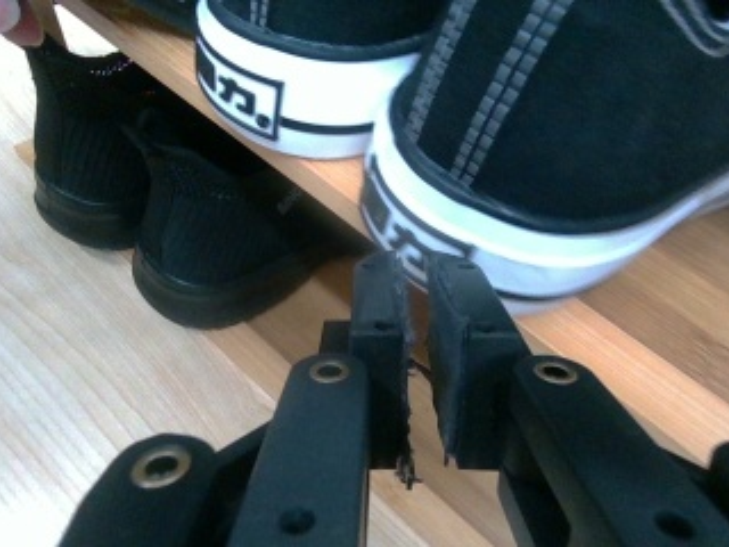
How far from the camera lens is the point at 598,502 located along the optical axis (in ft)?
0.16

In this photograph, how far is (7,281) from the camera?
0.31 meters

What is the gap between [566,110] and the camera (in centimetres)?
10.1

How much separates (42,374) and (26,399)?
0.01 metres

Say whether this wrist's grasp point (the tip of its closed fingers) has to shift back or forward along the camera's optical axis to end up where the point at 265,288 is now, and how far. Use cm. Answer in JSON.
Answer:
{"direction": "forward", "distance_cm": 19.2}

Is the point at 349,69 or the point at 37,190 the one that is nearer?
the point at 349,69

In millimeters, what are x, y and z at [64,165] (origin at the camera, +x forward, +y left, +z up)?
(279, 170, 62)

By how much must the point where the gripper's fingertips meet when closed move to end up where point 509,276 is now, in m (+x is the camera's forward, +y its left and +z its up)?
(0.005, -0.026, 0.006)

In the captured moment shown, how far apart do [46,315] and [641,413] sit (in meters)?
0.32

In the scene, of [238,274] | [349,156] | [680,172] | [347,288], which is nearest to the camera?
[680,172]

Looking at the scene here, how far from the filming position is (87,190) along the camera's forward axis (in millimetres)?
287

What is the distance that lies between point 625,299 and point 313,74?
0.346 feet

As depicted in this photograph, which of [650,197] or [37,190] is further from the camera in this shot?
[37,190]

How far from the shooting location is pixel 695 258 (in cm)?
15.6

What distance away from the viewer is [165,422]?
10.92 inches

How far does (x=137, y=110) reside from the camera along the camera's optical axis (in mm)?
228

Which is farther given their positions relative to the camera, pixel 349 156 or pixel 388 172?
pixel 349 156

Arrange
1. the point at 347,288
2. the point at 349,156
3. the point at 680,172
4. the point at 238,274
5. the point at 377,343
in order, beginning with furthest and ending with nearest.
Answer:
the point at 347,288
the point at 238,274
the point at 349,156
the point at 680,172
the point at 377,343

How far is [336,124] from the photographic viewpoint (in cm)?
13.3

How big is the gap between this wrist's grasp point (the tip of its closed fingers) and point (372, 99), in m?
0.06

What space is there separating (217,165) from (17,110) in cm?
27.3

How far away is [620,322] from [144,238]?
0.787 ft

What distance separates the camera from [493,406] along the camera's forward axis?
7.7cm

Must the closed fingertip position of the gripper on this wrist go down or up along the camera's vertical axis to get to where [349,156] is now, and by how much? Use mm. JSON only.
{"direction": "up", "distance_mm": 40}

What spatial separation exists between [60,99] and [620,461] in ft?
0.98

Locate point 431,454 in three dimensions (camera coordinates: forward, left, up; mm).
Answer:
(289, -39, -106)

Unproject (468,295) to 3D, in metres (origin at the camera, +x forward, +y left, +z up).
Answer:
(0.085, -0.018, -0.004)
